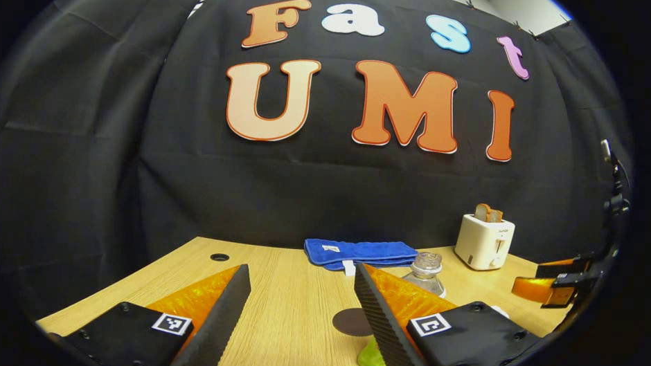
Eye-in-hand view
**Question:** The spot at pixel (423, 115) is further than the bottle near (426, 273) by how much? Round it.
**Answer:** 47 cm.

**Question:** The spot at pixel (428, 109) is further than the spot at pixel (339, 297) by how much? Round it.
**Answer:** 20 cm.

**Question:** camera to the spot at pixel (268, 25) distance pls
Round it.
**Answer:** 61 cm.

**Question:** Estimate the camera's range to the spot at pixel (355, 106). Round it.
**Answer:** 65 cm.

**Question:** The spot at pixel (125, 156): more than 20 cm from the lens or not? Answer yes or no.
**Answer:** Yes.

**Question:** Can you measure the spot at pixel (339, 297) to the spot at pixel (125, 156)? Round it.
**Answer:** 80 cm.

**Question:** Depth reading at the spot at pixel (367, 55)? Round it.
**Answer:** 63 cm.

